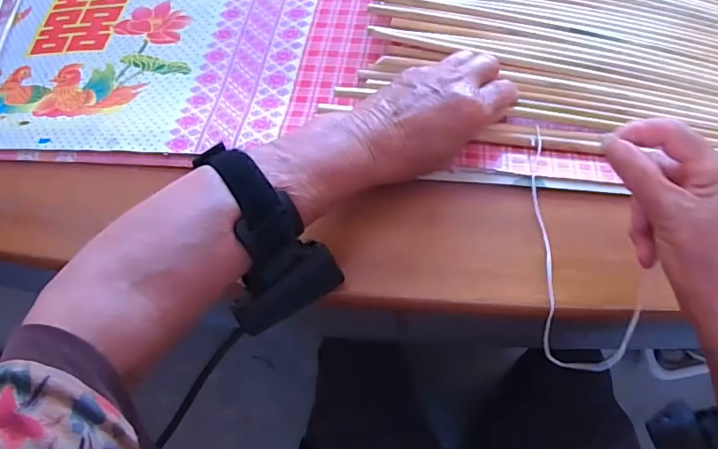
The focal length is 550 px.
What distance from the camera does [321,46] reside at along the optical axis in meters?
0.442

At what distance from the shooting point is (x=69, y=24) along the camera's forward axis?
488mm

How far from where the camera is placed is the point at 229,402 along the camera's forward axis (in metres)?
1.003

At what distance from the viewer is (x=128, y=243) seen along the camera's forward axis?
0.254 metres

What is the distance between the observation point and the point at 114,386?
0.750 feet

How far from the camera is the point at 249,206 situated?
0.928ft

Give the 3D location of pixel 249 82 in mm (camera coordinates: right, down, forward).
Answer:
(-95, -114, 434)

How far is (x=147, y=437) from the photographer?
255mm

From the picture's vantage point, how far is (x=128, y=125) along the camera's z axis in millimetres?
417

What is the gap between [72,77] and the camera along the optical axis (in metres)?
0.460
